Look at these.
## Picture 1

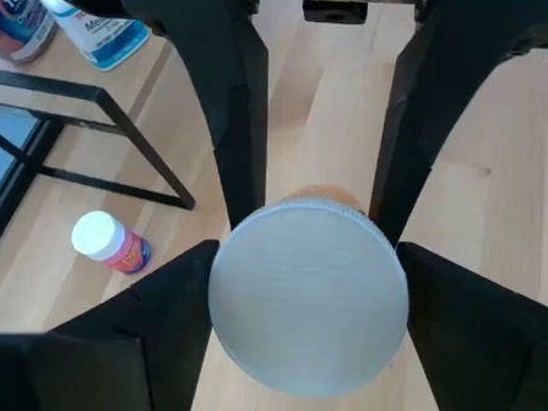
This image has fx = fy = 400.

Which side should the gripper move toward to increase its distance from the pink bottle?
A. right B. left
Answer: A
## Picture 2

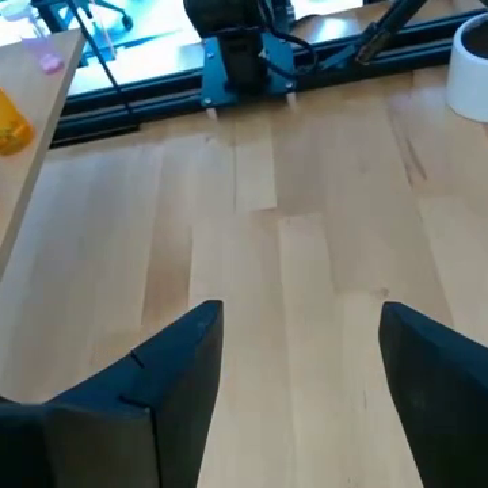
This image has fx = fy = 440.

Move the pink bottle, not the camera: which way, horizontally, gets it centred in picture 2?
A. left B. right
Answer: B
